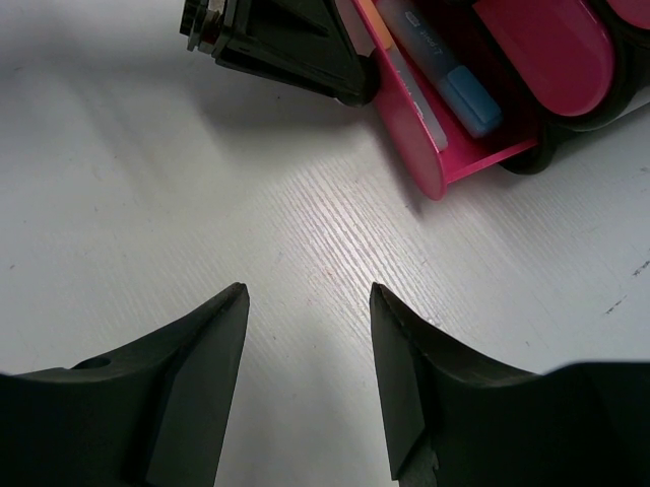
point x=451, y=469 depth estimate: 6.5 cm.
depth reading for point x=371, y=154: 27.2 cm.
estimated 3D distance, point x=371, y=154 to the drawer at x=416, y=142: 4.6 cm.
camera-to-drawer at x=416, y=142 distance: 23.2 cm.
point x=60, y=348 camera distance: 24.3 cm.
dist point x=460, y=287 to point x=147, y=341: 20.7 cm.
